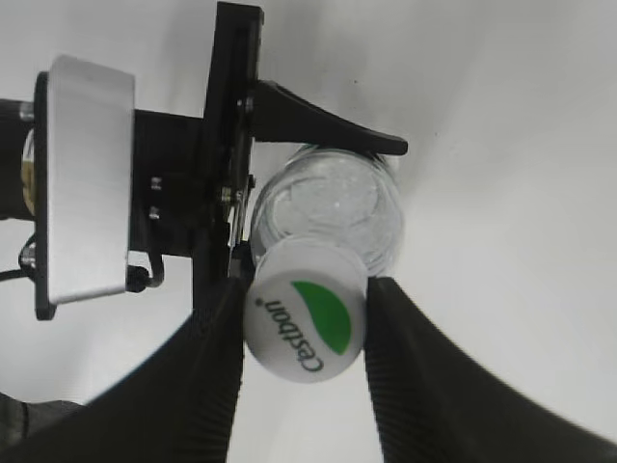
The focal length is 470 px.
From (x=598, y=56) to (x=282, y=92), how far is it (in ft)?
0.53

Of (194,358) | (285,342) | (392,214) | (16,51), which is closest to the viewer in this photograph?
(194,358)

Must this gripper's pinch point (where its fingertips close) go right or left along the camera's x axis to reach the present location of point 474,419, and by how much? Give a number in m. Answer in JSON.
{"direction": "right", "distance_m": 0.023}

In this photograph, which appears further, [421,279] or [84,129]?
[421,279]

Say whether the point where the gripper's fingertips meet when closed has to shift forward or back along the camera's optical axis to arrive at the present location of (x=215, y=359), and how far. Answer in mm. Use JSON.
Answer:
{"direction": "back", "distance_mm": 33}

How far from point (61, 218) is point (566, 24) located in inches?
9.58

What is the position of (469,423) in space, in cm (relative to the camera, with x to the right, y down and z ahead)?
(2.1, 2.8, 6.3)

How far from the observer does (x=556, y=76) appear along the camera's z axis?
0.798 ft

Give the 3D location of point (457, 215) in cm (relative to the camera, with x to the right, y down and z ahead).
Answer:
(8.3, 0.1, 26.9)

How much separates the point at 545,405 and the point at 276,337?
23.0 cm

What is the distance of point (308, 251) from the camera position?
11.0cm

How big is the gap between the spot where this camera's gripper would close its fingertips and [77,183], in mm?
70

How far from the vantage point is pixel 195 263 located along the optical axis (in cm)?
20.1

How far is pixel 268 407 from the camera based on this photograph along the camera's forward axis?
32.7cm

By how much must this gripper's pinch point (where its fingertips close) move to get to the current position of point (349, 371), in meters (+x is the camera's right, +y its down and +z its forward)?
(0.026, 0.076, 0.184)

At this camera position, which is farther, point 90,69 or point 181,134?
point 181,134

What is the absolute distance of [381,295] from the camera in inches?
4.11

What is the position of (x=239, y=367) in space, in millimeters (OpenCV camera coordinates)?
(-17, 36, 112)

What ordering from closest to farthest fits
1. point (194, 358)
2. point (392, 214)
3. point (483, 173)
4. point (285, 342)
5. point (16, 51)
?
point (194, 358) < point (285, 342) < point (392, 214) < point (483, 173) < point (16, 51)

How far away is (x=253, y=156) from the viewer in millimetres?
304

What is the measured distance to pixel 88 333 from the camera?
36.4cm

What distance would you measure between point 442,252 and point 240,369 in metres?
0.19

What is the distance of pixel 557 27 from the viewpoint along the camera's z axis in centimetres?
24.0

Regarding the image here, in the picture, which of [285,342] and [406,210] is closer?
[285,342]

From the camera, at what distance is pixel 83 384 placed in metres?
0.37

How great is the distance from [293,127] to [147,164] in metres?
0.06

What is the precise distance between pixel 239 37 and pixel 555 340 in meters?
0.23
